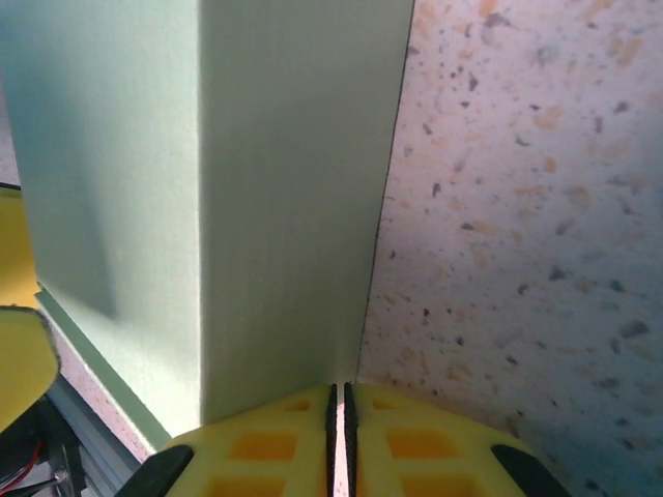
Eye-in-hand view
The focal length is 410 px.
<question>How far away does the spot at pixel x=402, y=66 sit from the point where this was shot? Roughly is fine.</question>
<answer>It's about 0.07m away.</answer>
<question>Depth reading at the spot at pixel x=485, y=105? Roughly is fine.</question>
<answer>Roughly 0.07m from the viewpoint.</answer>
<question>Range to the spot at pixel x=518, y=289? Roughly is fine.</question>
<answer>It's about 0.07m away.</answer>
